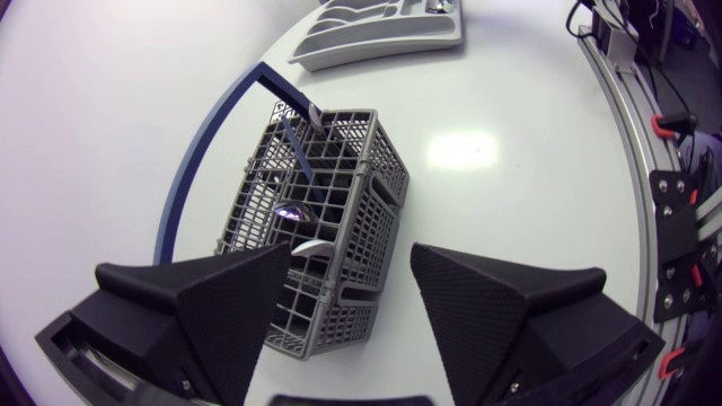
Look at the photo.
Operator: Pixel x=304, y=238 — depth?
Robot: 0.202 meters
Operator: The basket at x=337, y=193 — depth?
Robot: 0.204 meters
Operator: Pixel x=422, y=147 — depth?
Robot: 0.324 meters
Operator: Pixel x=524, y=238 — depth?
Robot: 0.217 meters
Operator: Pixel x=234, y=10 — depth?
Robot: 0.675 meters
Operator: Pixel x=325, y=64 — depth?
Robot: 0.499 meters
